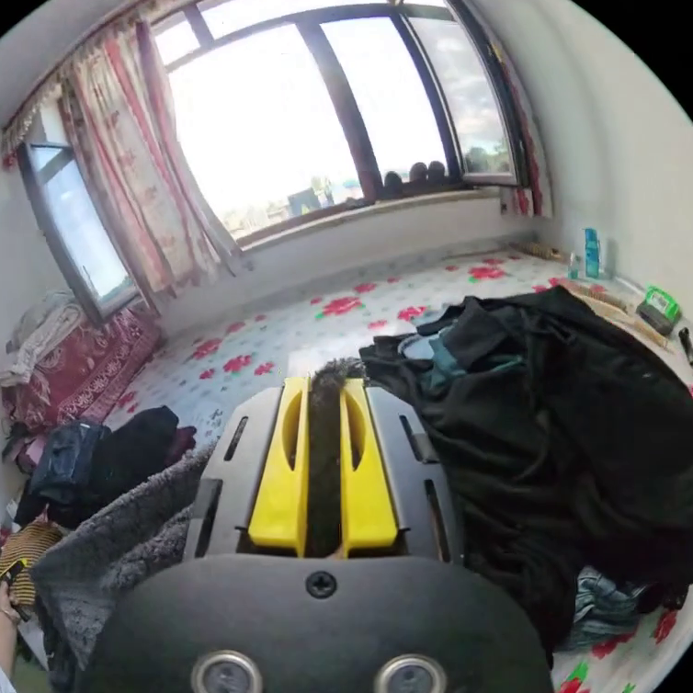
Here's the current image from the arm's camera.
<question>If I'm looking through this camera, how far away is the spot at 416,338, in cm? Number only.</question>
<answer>99.5</answer>
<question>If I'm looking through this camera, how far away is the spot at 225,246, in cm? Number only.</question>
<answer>162.8</answer>
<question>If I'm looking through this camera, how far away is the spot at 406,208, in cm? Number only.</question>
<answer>172.9</answer>
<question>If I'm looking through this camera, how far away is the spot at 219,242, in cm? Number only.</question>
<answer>159.4</answer>
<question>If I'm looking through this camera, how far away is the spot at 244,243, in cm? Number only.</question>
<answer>176.9</answer>
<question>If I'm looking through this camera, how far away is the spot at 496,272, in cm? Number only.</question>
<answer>150.5</answer>
